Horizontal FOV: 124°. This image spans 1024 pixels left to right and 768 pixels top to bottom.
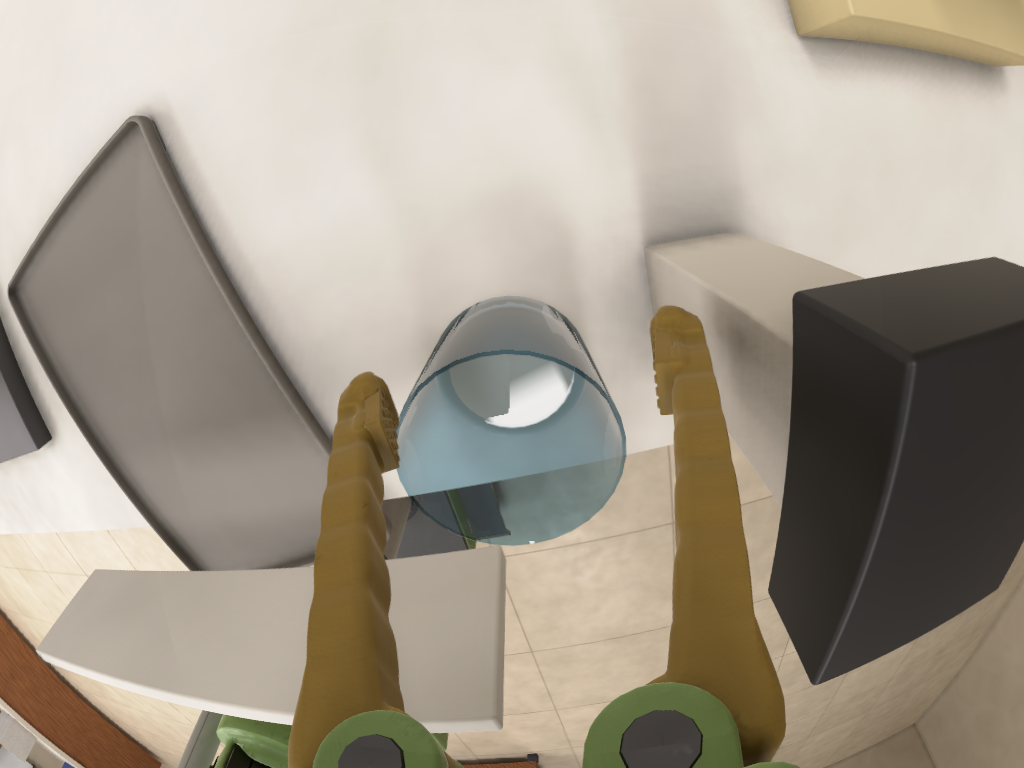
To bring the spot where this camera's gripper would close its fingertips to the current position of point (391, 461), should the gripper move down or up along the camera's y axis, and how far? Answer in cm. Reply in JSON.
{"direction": "down", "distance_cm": 3.0}

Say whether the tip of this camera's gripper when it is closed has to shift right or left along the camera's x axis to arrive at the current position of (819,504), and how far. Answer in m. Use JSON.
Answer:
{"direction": "right", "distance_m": 0.068}

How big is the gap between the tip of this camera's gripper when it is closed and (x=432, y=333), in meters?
0.124

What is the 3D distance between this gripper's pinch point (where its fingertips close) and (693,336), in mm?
63

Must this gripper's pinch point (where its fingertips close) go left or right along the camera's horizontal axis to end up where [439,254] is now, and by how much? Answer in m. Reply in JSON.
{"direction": "left", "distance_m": 0.044}

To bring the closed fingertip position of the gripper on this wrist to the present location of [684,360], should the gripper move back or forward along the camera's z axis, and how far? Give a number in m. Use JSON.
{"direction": "back", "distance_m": 0.045}

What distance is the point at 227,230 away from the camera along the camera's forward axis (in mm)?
254

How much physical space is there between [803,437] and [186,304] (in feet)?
1.137

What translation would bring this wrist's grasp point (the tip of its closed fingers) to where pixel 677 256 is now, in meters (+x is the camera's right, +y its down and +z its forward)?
(0.079, -0.058, 0.047)

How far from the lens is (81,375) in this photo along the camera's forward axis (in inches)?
11.53

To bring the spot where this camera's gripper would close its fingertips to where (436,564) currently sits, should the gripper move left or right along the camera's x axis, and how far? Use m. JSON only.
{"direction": "left", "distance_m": 0.042}

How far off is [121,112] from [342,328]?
0.238m

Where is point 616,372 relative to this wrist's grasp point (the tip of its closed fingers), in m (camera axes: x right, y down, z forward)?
(0.063, -0.002, 0.121)

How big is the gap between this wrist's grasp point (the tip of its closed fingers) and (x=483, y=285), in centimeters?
11.2

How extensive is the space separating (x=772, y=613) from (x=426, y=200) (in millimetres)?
2183

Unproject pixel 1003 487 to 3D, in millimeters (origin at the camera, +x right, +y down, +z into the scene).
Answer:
(115, 24, 66)

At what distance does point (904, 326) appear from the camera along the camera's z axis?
0.062 metres

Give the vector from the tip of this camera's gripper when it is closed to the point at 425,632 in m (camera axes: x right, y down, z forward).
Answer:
(-0.042, 0.117, 0.018)

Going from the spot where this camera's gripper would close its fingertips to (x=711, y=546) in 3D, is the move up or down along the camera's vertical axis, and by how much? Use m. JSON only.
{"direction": "down", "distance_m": 0.032}

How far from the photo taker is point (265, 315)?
0.912 feet
